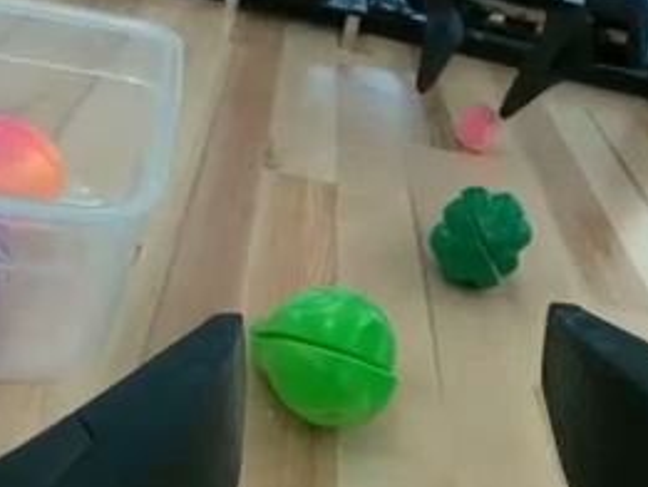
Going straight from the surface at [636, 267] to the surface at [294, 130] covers 224 mm.
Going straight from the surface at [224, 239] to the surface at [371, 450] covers 139 mm.
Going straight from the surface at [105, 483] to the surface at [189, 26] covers 606 mm.
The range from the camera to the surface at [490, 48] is 731 mm.
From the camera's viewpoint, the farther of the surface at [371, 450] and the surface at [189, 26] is the surface at [189, 26].
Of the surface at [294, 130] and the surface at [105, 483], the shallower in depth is the surface at [105, 483].
